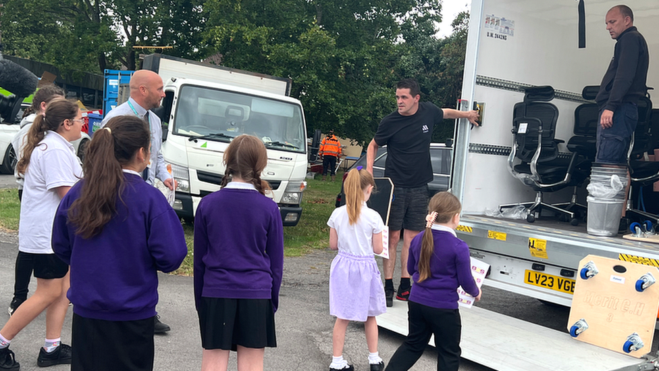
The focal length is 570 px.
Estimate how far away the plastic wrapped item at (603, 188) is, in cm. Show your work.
Endpoints: (587, 191), (623, 184)
Physical size ≈ 31.7 cm
Apparent size = √((623 − 587)² + (191 − 184)²) = 37 px
Distance from the camera = focal length × physical size ÷ apparent size = 570 × 31.7 ÷ 37 = 488.4 cm
